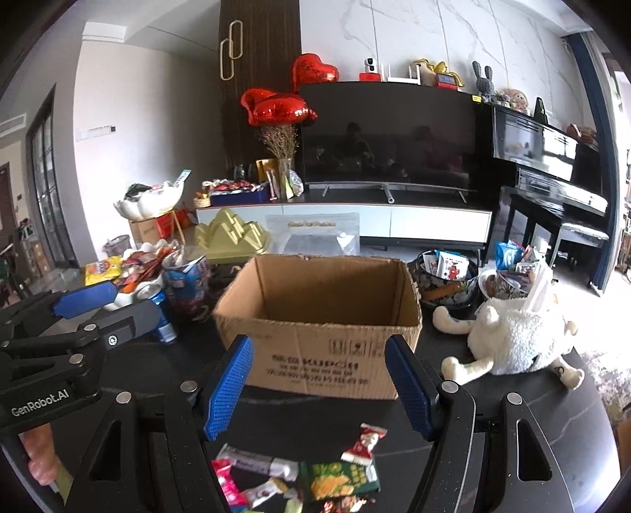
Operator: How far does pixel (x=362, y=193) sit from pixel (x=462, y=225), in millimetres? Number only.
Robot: 674
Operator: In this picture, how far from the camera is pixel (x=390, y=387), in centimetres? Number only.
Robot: 28.3
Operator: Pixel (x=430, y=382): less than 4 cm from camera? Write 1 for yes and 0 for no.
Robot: 0
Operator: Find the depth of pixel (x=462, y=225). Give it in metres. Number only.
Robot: 1.282
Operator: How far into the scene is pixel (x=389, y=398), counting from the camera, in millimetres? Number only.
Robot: 301
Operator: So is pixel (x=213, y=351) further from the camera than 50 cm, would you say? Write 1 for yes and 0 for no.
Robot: 0
